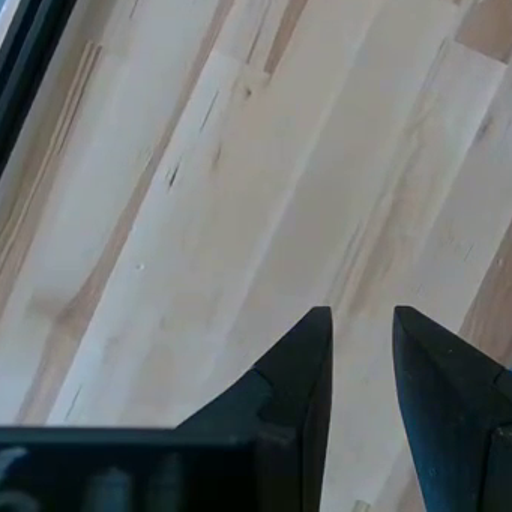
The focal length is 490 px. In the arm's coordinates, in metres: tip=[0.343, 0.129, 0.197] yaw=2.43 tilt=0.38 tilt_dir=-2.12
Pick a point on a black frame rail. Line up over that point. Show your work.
Black frame rail: pixel (44, 21)
Where the gripper would land: (361, 283)
Gap right in the picture ≈ -0.204 m
Gap up in the picture ≈ 0.173 m
Picture right, in the arm's axes = (cos(yaw), sin(yaw)) = (cos(2.43), sin(2.43)) = (-0.757, 0.653)
Picture up, in the arm's axes = (-sin(yaw), cos(yaw)) = (-0.653, -0.757)
Move = gap right × picture right + gap up × picture up = -0.204 × (-0.757, 0.653) + 0.173 × (-0.653, -0.757) = (0.041, -0.264) m
Target = tip + move = (0.343, 0.129) + (0.041, -0.264) = (0.384, -0.135) m
Length of the move = √(0.041² + (-0.264)²) = 0.267 m
Already lined up (within 0.02 m)? 0.267 ≥ 0.02, so no
